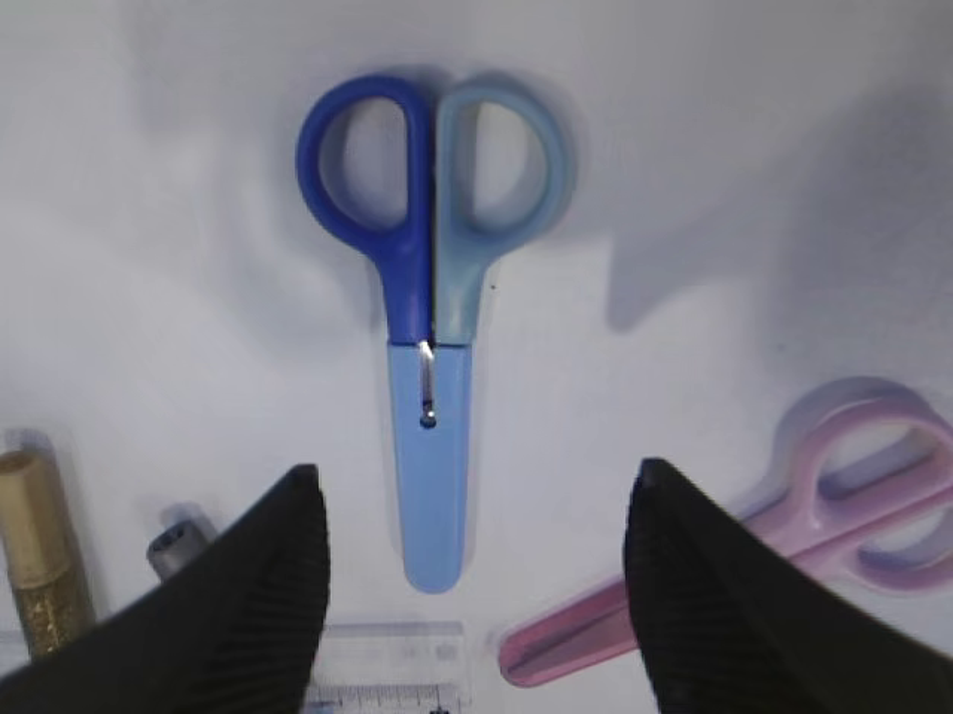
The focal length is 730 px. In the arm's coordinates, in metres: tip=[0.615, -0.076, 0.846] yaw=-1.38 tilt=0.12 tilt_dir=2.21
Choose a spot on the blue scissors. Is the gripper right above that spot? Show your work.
Blue scissors: at (429, 298)
Going straight down, the gripper lands at: (491, 346)
Gap right in the picture ≈ -0.014 m
Gap up in the picture ≈ 0.014 m
Picture right, in the arm's axes = (cos(yaw), sin(yaw)) = (cos(-1.38), sin(-1.38)) = (0.190, -0.982)
Picture up, in the arm's axes = (-sin(yaw), cos(yaw)) = (0.982, 0.190)
Move = gap right × picture right + gap up × picture up = -0.014 × (0.190, -0.982) + 0.014 × (0.982, 0.190) = (0.011, 0.016) m
Goal = tip + move = (0.615, -0.076) + (0.011, 0.016) = (0.626, -0.060) m
Length of the move = √(0.011² + 0.016²) = 0.019 m
Lined up (within 0.02 m)? 0.019 < 0.02, so yes
